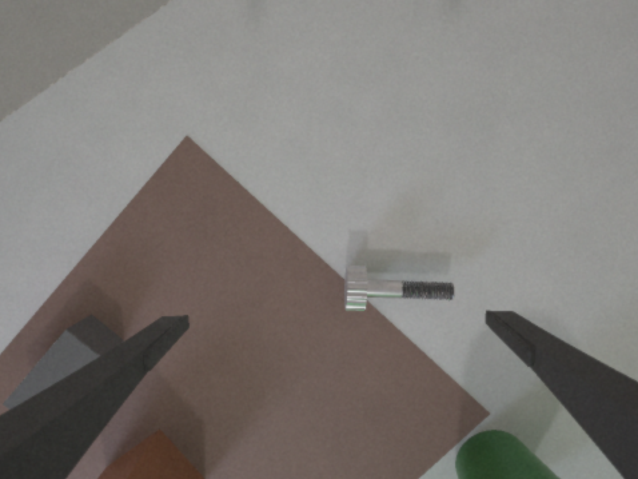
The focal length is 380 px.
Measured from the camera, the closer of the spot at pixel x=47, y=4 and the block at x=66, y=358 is the block at x=66, y=358.
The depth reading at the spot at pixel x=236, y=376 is 10.5 in.
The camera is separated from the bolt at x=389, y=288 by 9.2 in.
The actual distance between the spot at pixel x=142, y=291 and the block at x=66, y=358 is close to 2.3 in.
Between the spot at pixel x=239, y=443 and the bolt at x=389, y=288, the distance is 6.3 in.
